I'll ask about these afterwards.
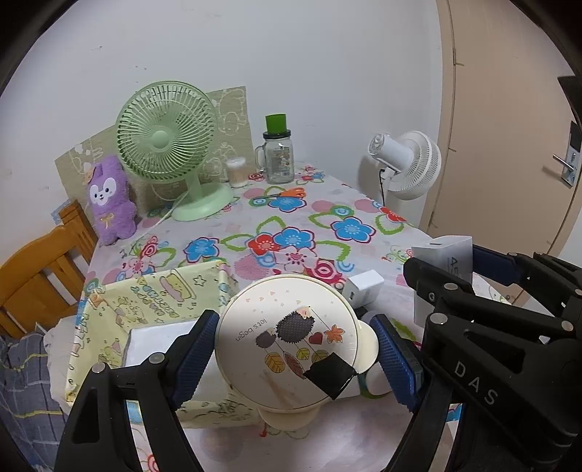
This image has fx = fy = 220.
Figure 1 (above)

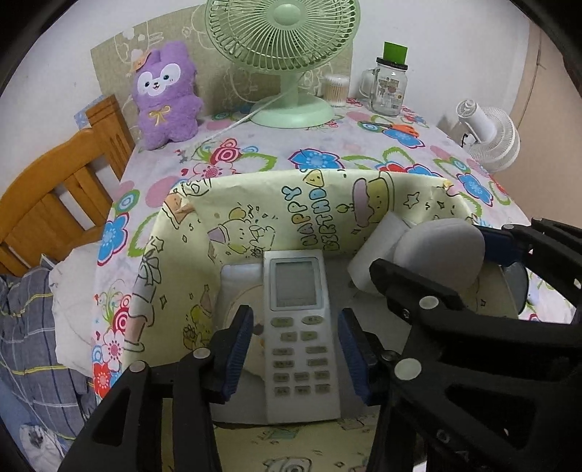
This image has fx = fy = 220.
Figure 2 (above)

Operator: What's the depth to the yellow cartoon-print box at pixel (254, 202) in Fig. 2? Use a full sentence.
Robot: From the lens, the yellow cartoon-print box at pixel (254, 202) in Fig. 2 is about 5.2 in away.
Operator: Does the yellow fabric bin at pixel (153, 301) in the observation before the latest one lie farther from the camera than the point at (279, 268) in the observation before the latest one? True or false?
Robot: False
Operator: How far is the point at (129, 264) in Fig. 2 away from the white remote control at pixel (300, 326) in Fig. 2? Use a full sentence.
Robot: The vector from the point at (129, 264) in Fig. 2 to the white remote control at pixel (300, 326) in Fig. 2 has a length of 7.9 in.
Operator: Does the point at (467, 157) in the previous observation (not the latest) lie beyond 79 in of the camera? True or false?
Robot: False
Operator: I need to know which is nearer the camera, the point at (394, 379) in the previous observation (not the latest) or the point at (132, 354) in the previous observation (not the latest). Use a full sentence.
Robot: When the point at (394, 379) in the previous observation (not the latest) and the point at (132, 354) in the previous observation (not the latest) are compared by distance to the camera, the closer is the point at (394, 379) in the previous observation (not the latest).
